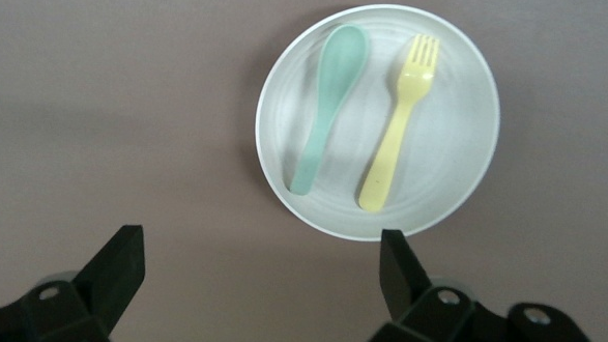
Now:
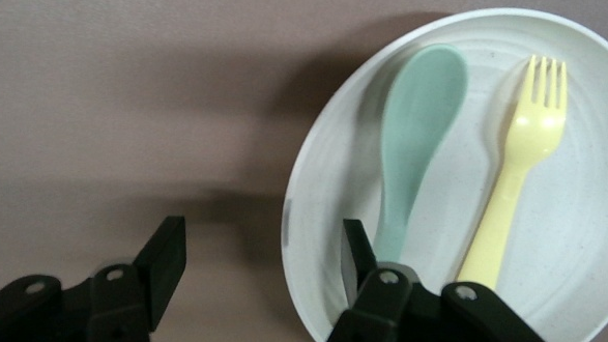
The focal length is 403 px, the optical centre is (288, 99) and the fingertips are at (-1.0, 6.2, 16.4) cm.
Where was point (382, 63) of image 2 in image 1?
[319, 32]
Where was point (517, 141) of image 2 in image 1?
[404, 86]
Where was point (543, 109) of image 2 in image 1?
[419, 66]
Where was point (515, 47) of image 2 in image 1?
[406, 28]
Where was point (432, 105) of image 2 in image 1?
[347, 59]
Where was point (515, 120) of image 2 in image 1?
[402, 73]
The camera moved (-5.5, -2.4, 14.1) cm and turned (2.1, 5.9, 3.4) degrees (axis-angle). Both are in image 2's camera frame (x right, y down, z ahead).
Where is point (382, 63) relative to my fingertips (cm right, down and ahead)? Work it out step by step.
In image 1: (319, 32)
Lens distortion: small
Without the rotation = (319, 32) rotated by (-2.1, -5.9, -3.4) degrees = (274, 47)
Shift in x = 274 - 382 = -108 px
Pixels from centre = 274 - 288 = -14 px
Depth = (focal length * move right - pixels from centre * move ahead) / shift = (403 * (-5.5) - (-14) * 14.1) / (-108) = (-2216.5 - (-197.4)) / (-108) = -2019.1 / (-108) = 18.7 cm
Right of the camera = (x - centre x) * depth / focal length = (382 - 288) * 18.7 / 403 = 4.4 cm
Down from the camera = (y - centre y) * depth / focal length = (63 - 99) * 18.7 / 403 = -1.7 cm
Offset = (right, down, depth) - fingertips = (4.4, -1.7, 18.7) - (-1.0, 6.2, 16.4) = (5.4, -7.9, 2.3) cm
Between the fingers? no
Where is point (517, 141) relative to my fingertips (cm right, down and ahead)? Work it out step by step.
In image 1: (404, 86)
Lens distortion: small
Without the rotation = (404, 86) rotated by (-2.1, -5.9, -3.4) degrees = (360, 95)
Shift in x = 360 - 517 = -157 px
Pixels from centre = 360 - 288 = 72 px
Depth = (focal length * move right - pixels from centre * move ahead) / shift = (403 * (-5.5) - 72 * 14.1) / (-157) = (-2216.5 - 1015.2) / (-157) = -3231.7 / (-157) = 20.6 cm
Right of the camera = (x - centre x) * depth / focal length = (517 - 288) * 20.6 / 403 = 11.7 cm
Down from the camera = (y - centre y) * depth / focal length = (141 - 99) * 20.6 / 403 = 2.1 cm
Offset = (right, down, depth) - fingertips = (11.7, 2.1, 20.6) - (-1.0, 6.2, 16.4) = (12.7, -4.1, 4.2) cm
Between the fingers? no
